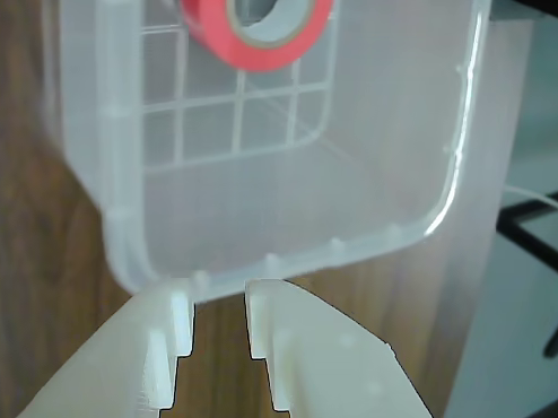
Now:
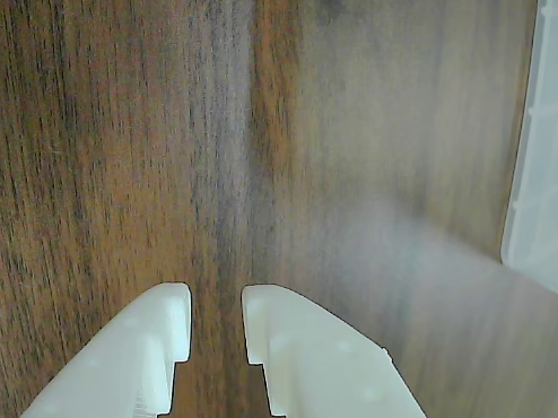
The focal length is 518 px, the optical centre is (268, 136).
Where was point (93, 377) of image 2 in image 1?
on the gripper
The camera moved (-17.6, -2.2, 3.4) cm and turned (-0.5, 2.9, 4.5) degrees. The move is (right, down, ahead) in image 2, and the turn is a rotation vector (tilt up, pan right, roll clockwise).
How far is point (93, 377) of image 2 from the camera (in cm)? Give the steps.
In image 1: it moves with the camera, so can't triangulate
Depth by eye ≈ 7.3 cm
